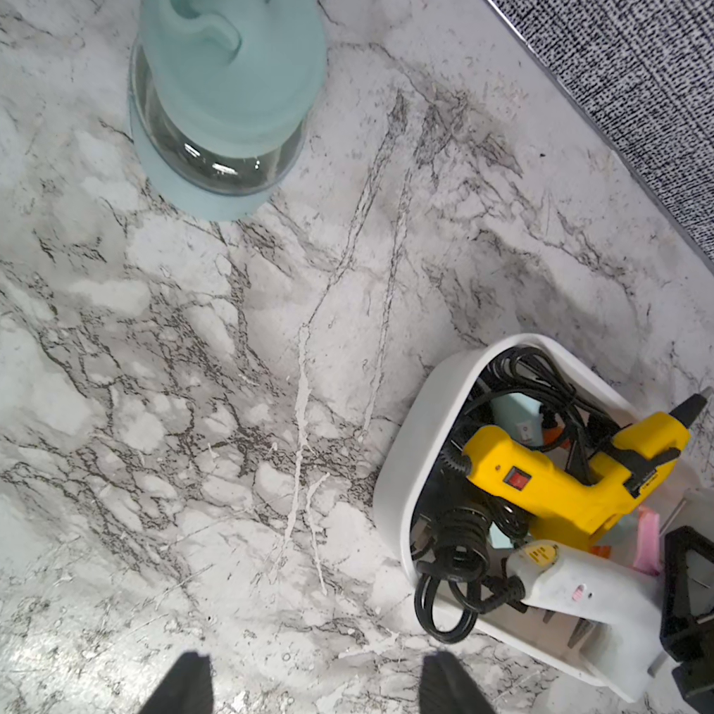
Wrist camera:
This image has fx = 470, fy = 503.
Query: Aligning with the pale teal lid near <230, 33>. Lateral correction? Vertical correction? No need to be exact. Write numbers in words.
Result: twenty-six millimetres to the left, one hundred twenty-one millimetres up
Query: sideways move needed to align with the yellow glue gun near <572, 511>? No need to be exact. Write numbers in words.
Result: one hundred forty-seven millimetres to the right
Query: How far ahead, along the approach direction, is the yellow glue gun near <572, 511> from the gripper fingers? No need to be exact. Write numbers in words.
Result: one hundred forty-seven millimetres
